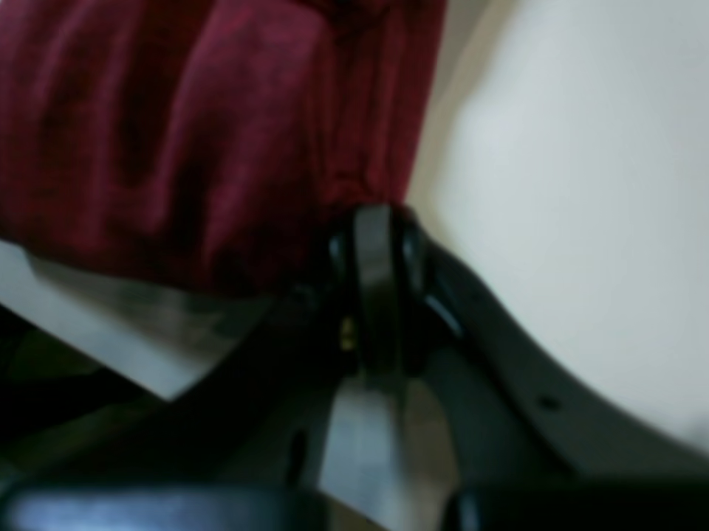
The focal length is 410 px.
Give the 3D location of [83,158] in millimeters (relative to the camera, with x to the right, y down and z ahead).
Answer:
(-75, -30, 120)

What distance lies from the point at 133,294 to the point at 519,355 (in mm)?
140

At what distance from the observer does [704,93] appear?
0.087 meters

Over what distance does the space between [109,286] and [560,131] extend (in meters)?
0.161

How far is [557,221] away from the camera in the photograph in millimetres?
100

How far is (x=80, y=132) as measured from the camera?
11.9 centimetres

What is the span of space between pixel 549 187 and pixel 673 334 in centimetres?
4.6

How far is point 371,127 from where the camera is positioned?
10.4cm

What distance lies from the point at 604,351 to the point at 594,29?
8.2 centimetres

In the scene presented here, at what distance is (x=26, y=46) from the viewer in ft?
0.385

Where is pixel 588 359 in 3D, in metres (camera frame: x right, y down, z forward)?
(0.059, 0.024, 0.096)

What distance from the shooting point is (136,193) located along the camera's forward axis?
0.116 meters

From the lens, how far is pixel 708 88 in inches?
3.43

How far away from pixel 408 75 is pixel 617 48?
0.053 m

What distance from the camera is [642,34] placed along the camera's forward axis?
0.304 ft

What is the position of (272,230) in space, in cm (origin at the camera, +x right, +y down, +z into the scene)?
(-2.0, -0.9, 10.4)

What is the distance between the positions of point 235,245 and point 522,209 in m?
0.075

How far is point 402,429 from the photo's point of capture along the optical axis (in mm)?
114
